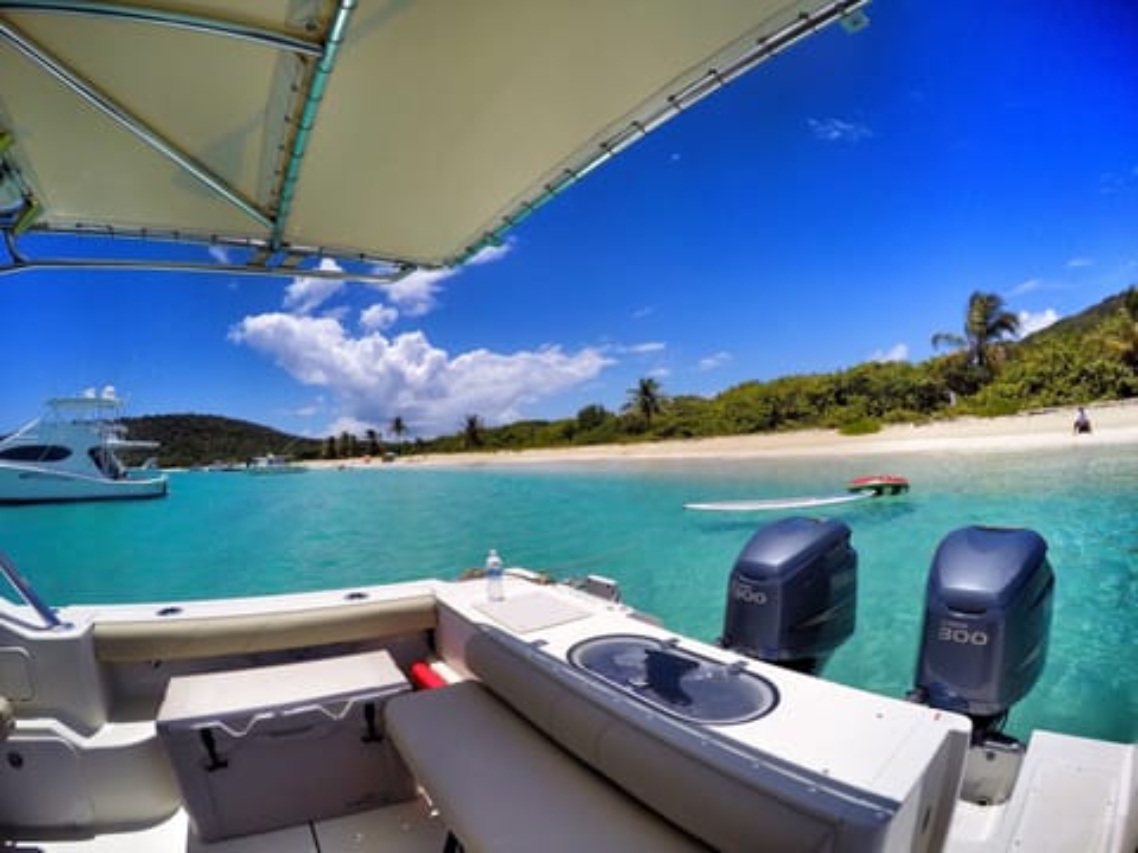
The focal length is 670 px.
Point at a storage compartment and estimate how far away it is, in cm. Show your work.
Location: (283, 742)
Edges: (171, 759), (382, 726)
Apparent span = √((382 - 171)² + (759 - 726)²) = 214 px
Actual span ≈ 73.1 cm
Depth = focal length · actual span / apparent span = 670 · 73.1 / 214 = 228.9 cm
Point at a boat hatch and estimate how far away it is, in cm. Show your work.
Location: (676, 678)
Edges: (572, 648), (774, 707)
Apparent span = √((774 - 572)² + (707 - 648)²) = 210 px
Actual span ≈ 62.1 cm
Depth = focal length · actual span / apparent span = 670 · 62.1 / 210 = 198.1 cm
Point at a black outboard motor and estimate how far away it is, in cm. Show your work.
Location: (985, 621)
Edges: (977, 738), (1004, 529)
Apparent span = √((1004 - 977)² + (738 - 529)²) = 211 px
Actual span ≈ 76.3 cm
Depth = focal length · actual span / apparent span = 670 · 76.3 / 211 = 242.3 cm
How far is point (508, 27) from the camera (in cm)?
177.3
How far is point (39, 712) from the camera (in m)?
2.377
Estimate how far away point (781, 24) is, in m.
1.665
